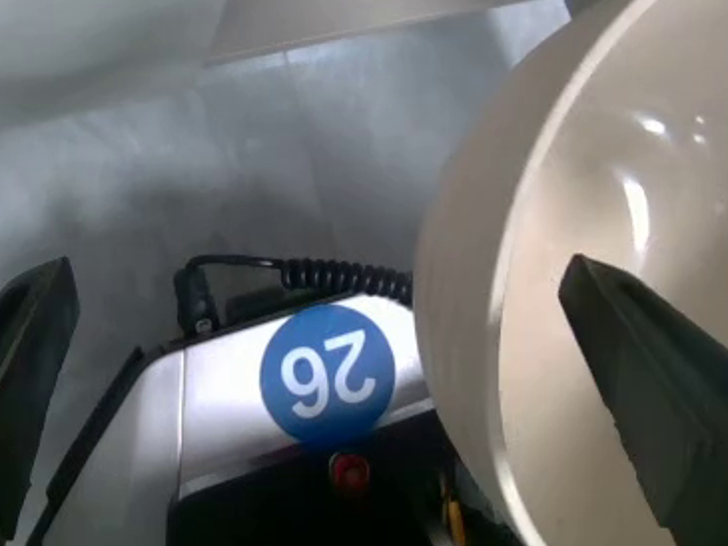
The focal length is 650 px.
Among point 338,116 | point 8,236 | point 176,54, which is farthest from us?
point 338,116

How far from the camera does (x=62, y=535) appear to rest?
406 mm

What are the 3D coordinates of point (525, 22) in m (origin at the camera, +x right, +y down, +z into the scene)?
(0.177, -0.280, 0.778)

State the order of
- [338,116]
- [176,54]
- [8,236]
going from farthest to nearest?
1. [338,116]
2. [8,236]
3. [176,54]

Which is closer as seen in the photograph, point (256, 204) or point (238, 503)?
point (238, 503)

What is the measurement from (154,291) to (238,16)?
266 millimetres

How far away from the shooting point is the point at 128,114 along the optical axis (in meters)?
0.609

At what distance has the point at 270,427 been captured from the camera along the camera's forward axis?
0.446 metres

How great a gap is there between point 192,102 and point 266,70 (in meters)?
0.084

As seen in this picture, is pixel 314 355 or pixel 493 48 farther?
pixel 493 48

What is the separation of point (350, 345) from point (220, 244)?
243 mm

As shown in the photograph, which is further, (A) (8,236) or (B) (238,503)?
(A) (8,236)

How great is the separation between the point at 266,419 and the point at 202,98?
13.66 inches

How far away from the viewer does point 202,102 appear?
2.093 ft

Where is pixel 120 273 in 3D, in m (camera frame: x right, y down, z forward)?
(-0.238, 0.001, 0.613)

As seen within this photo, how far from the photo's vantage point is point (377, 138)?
712 millimetres

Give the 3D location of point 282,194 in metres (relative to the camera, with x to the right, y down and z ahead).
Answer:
(-0.086, -0.080, 0.672)

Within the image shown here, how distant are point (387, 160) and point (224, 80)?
0.191 metres

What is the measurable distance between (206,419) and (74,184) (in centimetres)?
29.9

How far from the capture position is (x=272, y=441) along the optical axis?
447 millimetres

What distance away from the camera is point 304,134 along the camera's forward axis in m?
0.680

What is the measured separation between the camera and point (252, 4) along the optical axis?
1.792 feet

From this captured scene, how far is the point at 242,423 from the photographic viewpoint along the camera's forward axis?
438 mm
